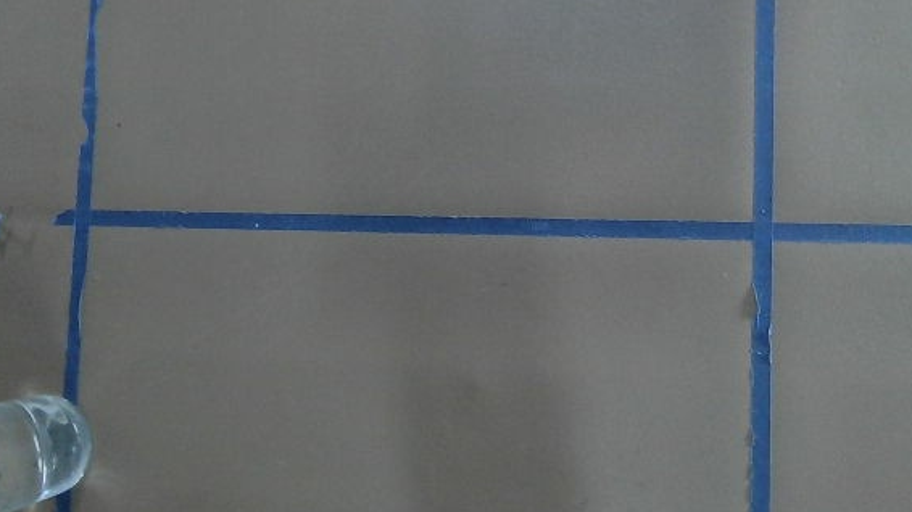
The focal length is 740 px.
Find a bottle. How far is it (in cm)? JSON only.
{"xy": [37, 445], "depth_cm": 41.0}
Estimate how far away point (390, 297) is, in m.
0.43
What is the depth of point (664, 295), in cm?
40.8
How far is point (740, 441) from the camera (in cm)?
39.9
